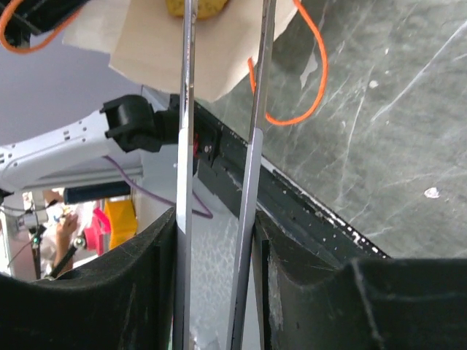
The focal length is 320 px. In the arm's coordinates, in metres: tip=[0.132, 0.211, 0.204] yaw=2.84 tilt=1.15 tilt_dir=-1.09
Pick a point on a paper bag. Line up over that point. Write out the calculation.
Paper bag: at (146, 56)
Where the gripper would land: (431, 176)
Gap right in the picture: about -0.233 m
Gap up in the picture: about 0.114 m
Picture right, in the arm's axes = (cos(yaw), sin(yaw)) = (cos(2.84), sin(2.84)) = (-0.955, 0.297)
Picture up, in the arm's axes = (-sin(yaw), cos(yaw)) = (-0.297, -0.955)
Move = gap right * picture right + gap up * picture up = -0.233 * (-0.955, 0.297) + 0.114 * (-0.297, -0.955) = (0.189, -0.178) m
New position = tip + move = (0.132, 0.211) + (0.189, -0.178) = (0.321, 0.033) m
Length of the move = sqrt(0.189^2 + (-0.178)^2) = 0.260 m
Lined up to begin with (within 0.02 m)? 0.260 >= 0.02, so no
